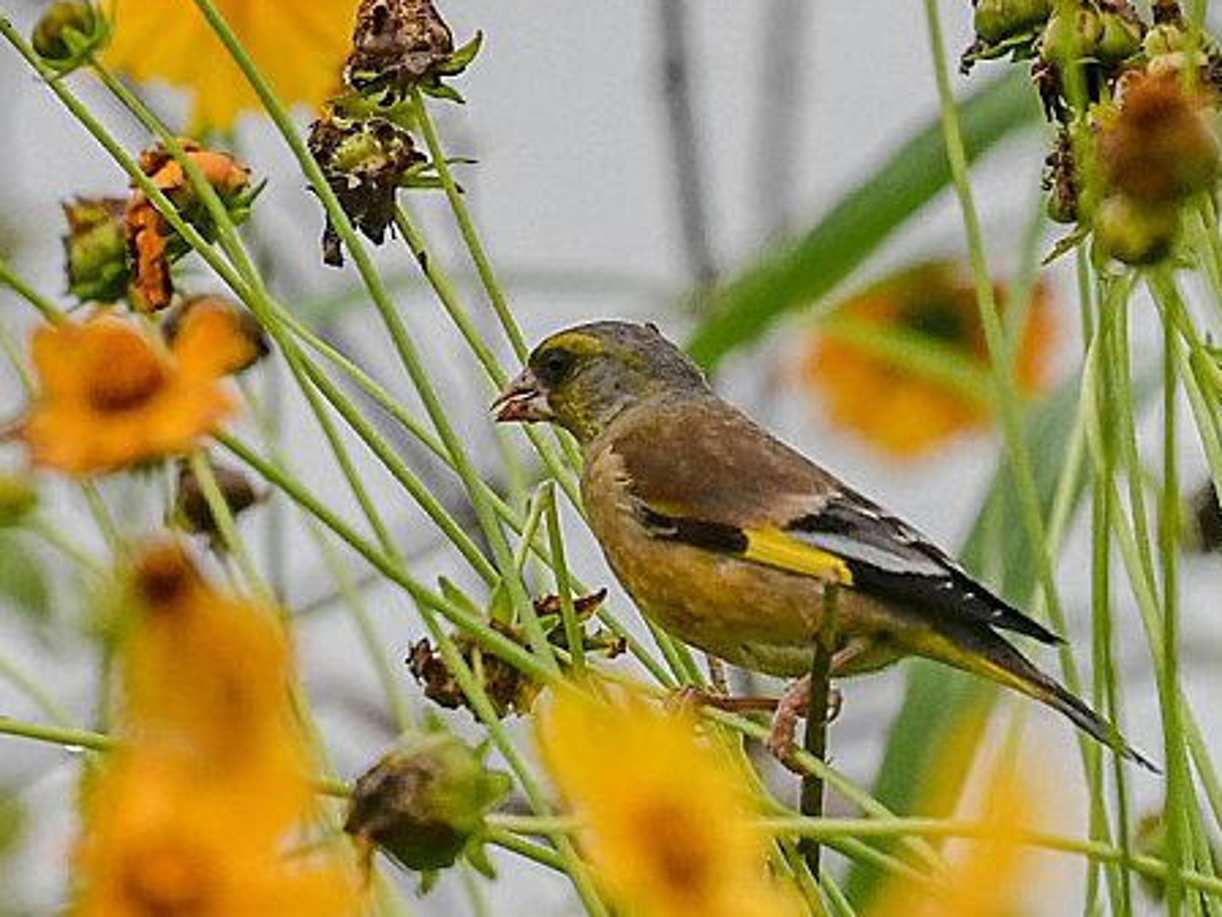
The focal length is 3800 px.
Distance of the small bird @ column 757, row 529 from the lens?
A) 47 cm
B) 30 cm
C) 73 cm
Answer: C)
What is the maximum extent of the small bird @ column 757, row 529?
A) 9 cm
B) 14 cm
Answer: B)
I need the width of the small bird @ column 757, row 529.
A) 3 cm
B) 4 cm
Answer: B)
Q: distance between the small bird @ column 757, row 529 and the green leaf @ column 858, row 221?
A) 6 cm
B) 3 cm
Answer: A)
